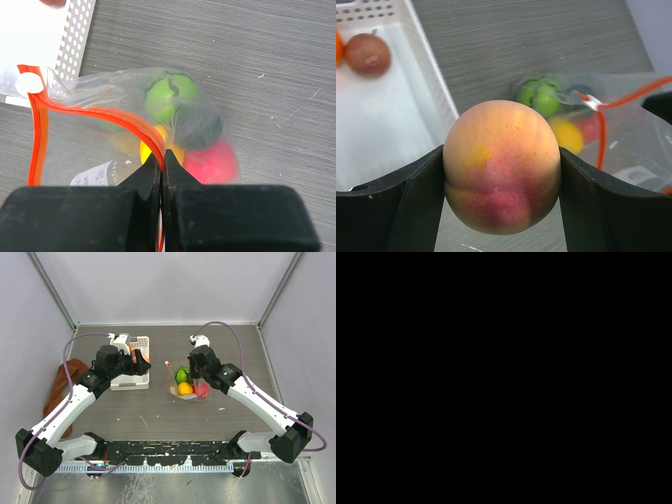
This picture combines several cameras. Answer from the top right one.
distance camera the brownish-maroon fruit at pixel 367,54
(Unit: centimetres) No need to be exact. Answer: It's roughly 28 centimetres from the lens.
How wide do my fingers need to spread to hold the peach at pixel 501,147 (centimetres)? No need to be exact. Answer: Somewhere near 7 centimetres.
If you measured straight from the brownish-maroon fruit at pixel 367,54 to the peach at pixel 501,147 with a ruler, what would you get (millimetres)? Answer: Around 283 millimetres, point to point.
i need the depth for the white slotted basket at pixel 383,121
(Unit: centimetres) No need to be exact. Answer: It's roughly 33 centimetres from the lens.
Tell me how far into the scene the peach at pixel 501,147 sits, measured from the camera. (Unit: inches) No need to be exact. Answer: Estimated at 4 inches.
